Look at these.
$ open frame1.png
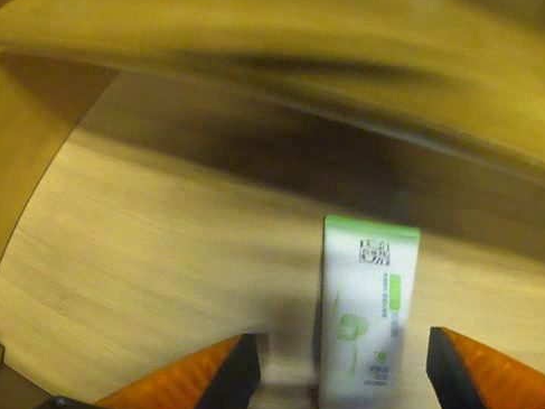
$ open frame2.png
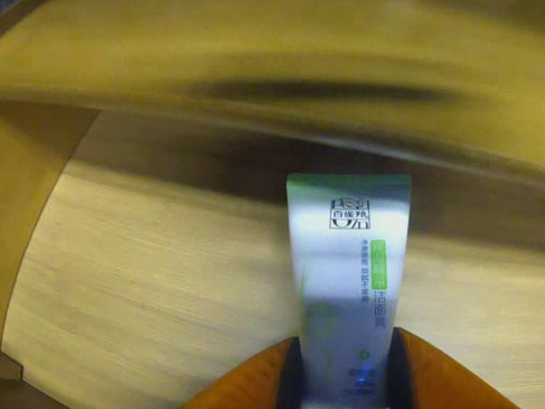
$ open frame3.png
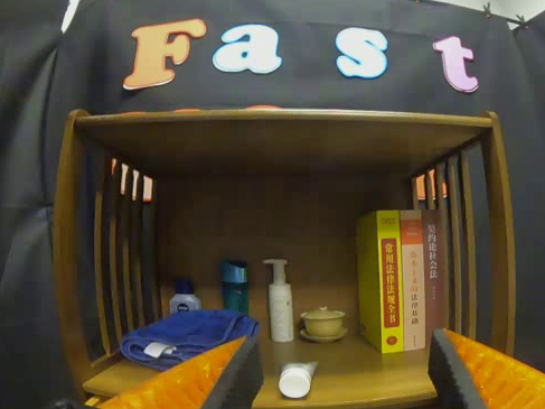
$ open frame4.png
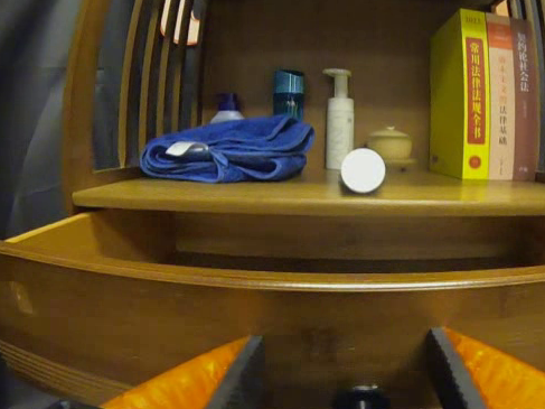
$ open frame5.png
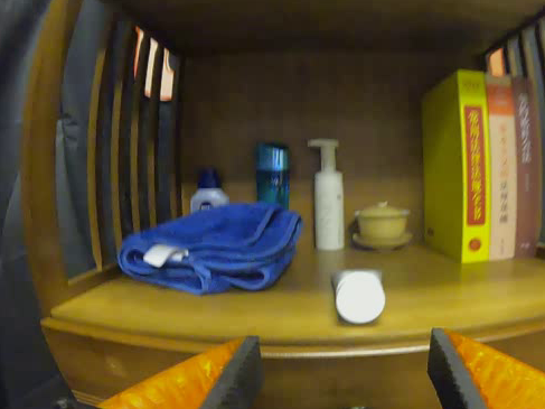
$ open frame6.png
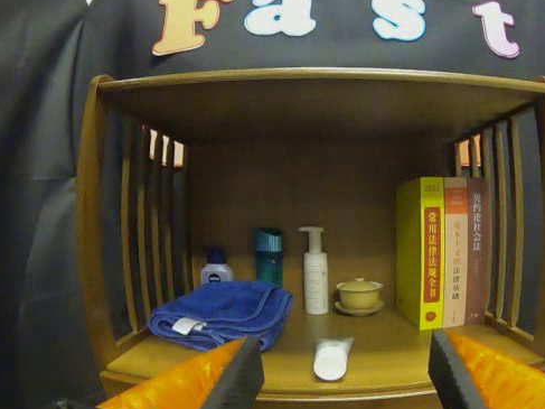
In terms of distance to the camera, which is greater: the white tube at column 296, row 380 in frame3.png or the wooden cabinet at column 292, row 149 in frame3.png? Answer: the wooden cabinet
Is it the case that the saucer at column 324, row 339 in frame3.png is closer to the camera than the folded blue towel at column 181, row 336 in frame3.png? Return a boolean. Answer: false
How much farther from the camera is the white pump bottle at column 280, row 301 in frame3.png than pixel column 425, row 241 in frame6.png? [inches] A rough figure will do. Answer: 7 inches
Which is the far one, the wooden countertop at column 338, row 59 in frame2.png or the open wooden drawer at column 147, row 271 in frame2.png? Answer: the open wooden drawer
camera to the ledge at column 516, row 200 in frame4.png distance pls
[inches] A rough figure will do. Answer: ~11 inches
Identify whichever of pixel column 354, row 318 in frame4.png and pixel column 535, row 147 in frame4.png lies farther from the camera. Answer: pixel column 535, row 147 in frame4.png
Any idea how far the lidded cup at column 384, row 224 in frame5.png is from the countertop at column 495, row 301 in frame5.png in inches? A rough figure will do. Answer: ~10 inches
